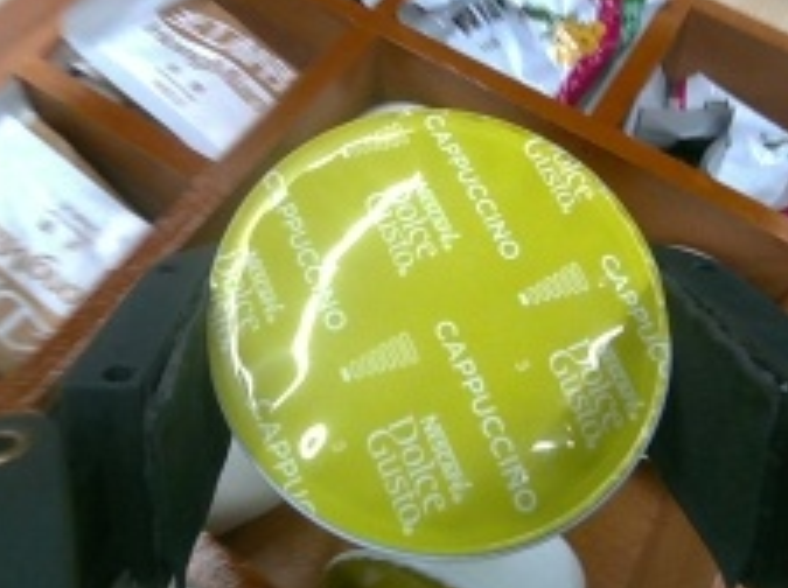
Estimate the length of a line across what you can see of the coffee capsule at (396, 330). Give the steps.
Physical span ~ 5.2 cm
Edge pixels: (208, 330), (670, 330)
Span in the image = 670 - 208 = 462 px
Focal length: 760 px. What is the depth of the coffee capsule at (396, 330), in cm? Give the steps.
Depth = focal length * physical span / span in the image = 760 * 5.2 / 462 = 8.6 cm
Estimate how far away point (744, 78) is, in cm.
21.7
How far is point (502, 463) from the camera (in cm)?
8.0
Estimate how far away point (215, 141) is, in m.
0.184
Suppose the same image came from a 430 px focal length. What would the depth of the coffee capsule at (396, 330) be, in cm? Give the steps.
Depth = focal length * physical span / span in the image = 430 * 5.2 / 462 = 4.8 cm
